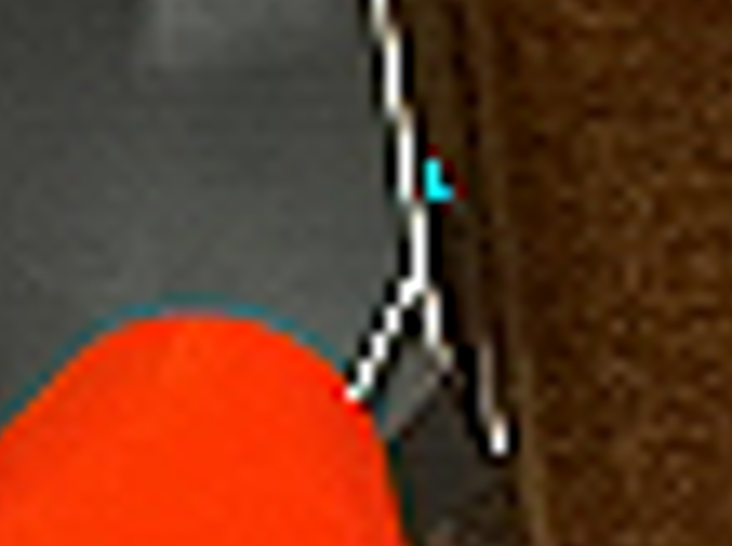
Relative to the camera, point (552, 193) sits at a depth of 72.3 cm.
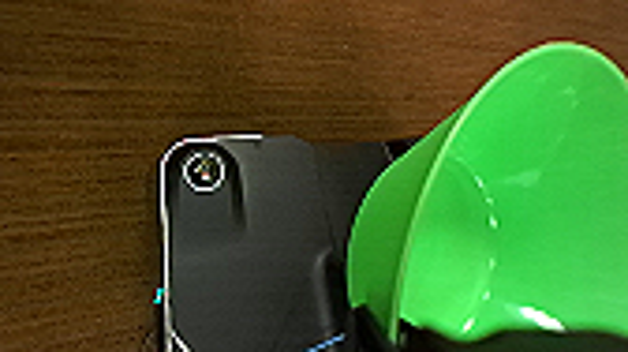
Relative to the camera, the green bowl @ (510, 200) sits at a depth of 17.8 cm.
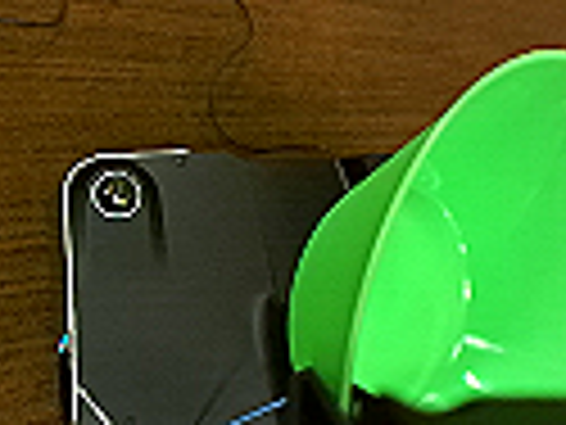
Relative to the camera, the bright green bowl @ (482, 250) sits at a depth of 19.3 cm.
